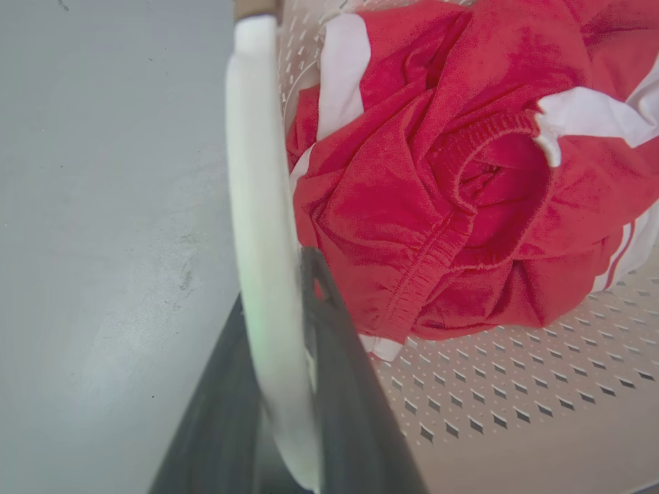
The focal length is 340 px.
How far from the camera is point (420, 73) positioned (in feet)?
0.635

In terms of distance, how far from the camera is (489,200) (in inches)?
8.40

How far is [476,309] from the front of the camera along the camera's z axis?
8.96 inches

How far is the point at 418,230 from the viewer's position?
191 millimetres

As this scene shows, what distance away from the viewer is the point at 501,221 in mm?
214

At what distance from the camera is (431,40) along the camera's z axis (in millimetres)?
192
